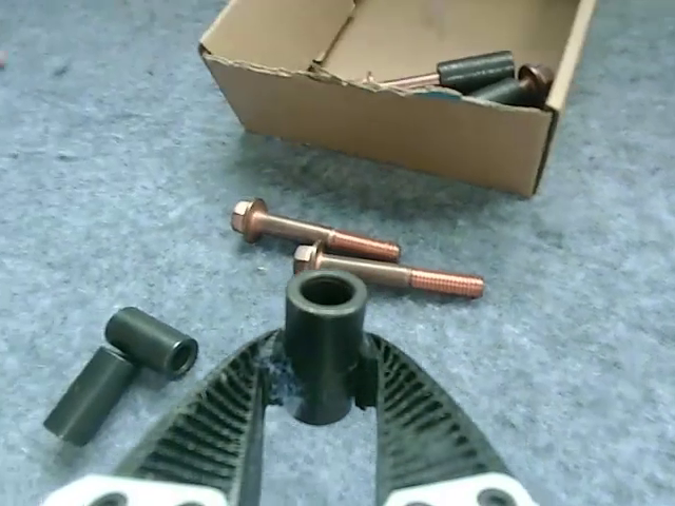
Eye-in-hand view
### What's the straight distance from the spot at (129, 90) over to the spot at (196, 261)?
A. 14.1cm B. 25.7cm
A

### Distance, the spot at (555, 277) to the spot at (234, 307)?
A. 13.0cm B. 9.2cm
A

### How far is the spot at (555, 277) from where the picture was taken?
A. 8.7cm B. 18.4cm C. 38.8cm D. 4.1cm
B

### Find the depth of the spot at (129, 90).
A. 59.9cm B. 124.2cm C. 13.9cm D. 28.9cm
D

### Distance, the spot at (324, 309) to the spot at (64, 114)?
A. 16.9cm B. 10.5cm C. 27.1cm D. 6.5cm
C

### The spot at (319, 339) or the spot at (64, 114), farther from camera?
A. the spot at (64, 114) B. the spot at (319, 339)
A

### I need to know which of the spot at (324, 309) and the spot at (234, 307) is farther from the camera.
A. the spot at (324, 309) B. the spot at (234, 307)
B

### The spot at (196, 261) — depth?
A. 43.8cm B. 5.3cm C. 10.8cm D. 21.7cm
D

